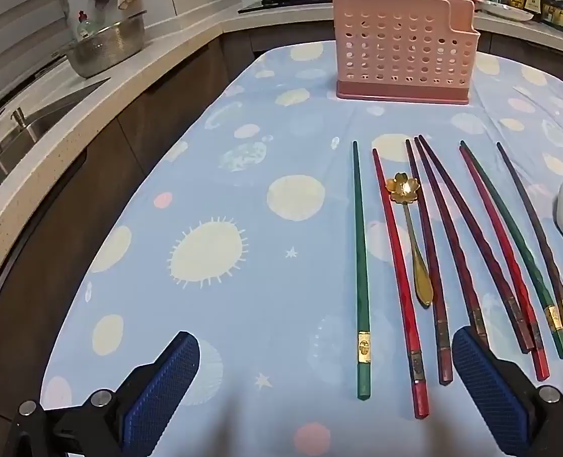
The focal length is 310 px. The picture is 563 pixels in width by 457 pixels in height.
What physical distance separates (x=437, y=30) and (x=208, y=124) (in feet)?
1.018

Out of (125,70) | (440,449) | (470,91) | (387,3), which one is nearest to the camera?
(440,449)

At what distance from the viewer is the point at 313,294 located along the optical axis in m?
0.198

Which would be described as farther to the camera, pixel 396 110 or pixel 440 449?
pixel 396 110

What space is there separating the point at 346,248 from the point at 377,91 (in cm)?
25.1

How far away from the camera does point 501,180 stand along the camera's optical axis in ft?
0.776

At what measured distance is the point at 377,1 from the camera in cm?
26.8

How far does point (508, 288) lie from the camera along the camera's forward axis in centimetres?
16.7

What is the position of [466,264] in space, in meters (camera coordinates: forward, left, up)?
(0.186, -0.127, -0.024)

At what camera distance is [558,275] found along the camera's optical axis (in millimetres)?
160

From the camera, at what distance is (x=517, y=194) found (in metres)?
0.222

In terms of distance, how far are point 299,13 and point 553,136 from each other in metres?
0.714

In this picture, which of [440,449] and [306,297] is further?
[306,297]

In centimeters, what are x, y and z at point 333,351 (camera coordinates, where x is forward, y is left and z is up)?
(16.9, -2.9, -7.2)

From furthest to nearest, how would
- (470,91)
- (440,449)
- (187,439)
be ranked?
(470,91) → (187,439) → (440,449)

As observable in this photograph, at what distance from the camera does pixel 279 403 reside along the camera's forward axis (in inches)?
6.05

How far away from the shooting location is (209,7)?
91.6 centimetres

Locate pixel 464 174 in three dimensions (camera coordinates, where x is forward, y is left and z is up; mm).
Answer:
(250, -168, 53)

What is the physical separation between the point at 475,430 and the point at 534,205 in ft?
0.673

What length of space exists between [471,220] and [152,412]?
238 mm

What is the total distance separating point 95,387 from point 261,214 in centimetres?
19.2

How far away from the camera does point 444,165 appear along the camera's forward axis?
0.859 feet

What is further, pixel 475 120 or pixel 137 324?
pixel 475 120
